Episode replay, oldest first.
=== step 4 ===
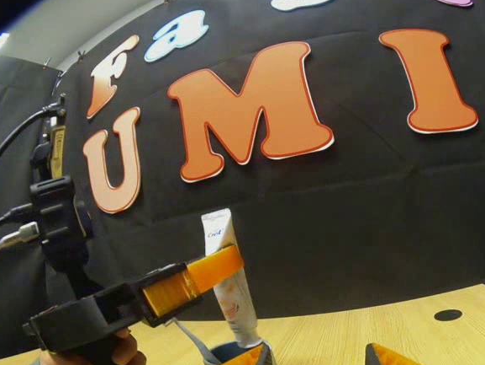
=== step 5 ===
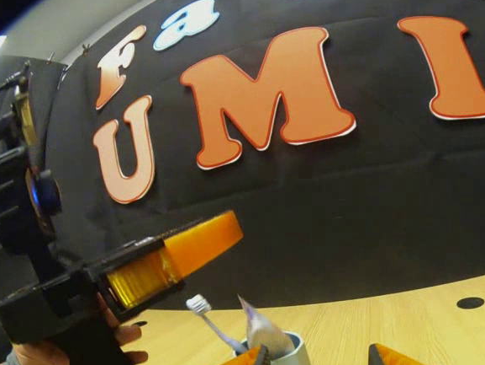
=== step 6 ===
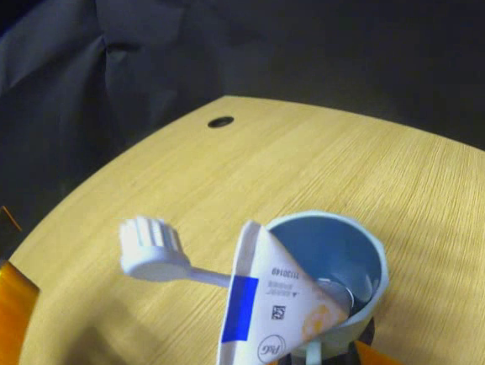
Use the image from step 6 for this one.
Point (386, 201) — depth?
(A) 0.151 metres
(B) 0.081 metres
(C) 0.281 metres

(C)

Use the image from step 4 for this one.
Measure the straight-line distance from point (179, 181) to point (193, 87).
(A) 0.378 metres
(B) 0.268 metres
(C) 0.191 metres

(B)

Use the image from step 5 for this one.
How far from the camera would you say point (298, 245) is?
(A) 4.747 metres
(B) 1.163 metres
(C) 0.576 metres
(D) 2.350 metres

(C)

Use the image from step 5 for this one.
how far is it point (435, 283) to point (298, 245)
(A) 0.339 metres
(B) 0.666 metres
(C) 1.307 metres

(A)

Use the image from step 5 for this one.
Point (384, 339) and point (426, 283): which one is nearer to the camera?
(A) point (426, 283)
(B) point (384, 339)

(B)

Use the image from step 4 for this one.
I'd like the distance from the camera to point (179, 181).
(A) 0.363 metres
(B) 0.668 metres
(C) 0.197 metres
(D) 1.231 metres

(B)

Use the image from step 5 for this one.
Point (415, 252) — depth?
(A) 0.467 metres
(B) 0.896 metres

(A)

